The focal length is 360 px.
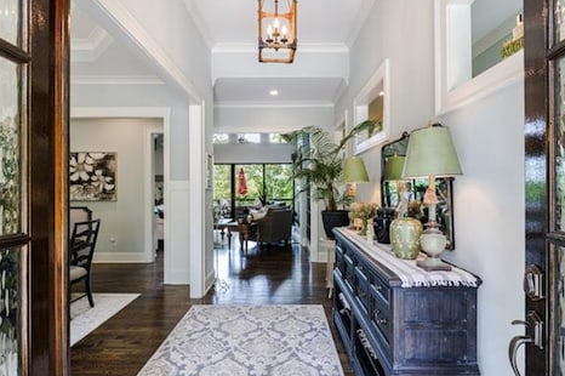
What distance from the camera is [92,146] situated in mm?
6415

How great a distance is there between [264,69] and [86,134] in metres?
3.62

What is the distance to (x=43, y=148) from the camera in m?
0.88

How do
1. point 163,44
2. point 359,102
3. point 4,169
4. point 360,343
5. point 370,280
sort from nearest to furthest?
point 4,169, point 370,280, point 360,343, point 163,44, point 359,102

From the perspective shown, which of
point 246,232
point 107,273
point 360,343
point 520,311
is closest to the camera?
point 520,311

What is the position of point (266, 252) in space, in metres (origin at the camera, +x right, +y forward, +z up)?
(-0.34, 7.42, -1.35)

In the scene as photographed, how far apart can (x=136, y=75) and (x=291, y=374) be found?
4.60 m

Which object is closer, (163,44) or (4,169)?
(4,169)

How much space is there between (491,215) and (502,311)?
1.37 ft

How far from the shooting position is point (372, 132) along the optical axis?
384 centimetres

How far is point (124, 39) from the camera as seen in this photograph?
250 centimetres

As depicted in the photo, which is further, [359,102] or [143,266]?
[143,266]

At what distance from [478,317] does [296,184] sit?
8205 mm

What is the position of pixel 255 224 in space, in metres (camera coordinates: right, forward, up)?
(-0.59, 7.69, -0.80)

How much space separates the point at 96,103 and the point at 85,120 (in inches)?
49.2

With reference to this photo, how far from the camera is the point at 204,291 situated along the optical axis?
453cm

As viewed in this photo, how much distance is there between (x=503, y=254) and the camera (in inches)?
60.7

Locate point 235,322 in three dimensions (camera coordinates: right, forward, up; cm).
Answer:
(-47, 359, -135)

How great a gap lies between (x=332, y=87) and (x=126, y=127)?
12.2 ft

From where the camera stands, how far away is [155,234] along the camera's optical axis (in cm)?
662

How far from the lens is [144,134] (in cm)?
643

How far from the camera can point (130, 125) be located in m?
6.44

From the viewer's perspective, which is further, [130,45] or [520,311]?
[130,45]
